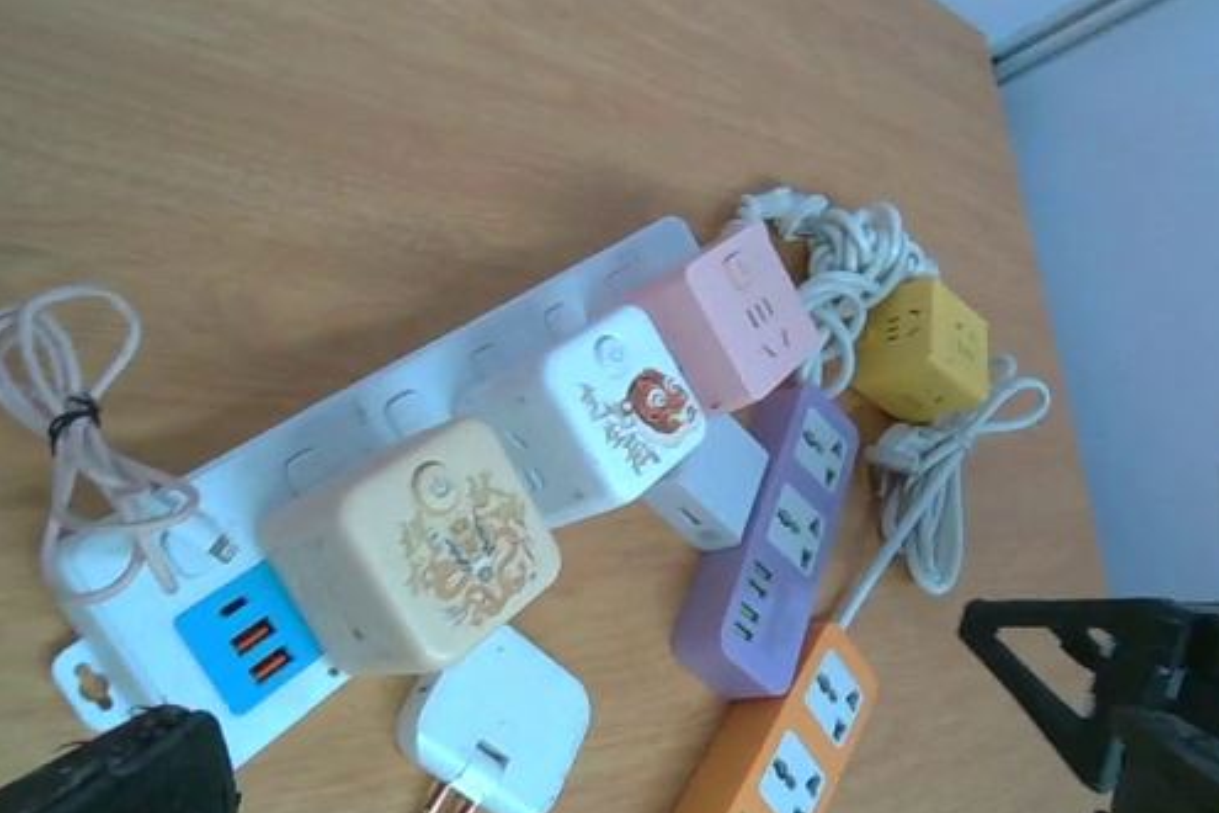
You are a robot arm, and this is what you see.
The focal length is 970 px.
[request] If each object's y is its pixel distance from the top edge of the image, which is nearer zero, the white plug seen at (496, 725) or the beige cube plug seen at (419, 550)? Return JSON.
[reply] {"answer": "the beige cube plug"}
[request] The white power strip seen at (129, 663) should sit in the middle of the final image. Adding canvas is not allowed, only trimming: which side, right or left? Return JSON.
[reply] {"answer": "right"}
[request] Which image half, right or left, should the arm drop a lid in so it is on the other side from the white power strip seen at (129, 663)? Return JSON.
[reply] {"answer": "right"}
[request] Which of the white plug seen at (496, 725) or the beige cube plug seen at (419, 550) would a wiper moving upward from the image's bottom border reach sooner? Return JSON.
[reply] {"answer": "the white plug"}
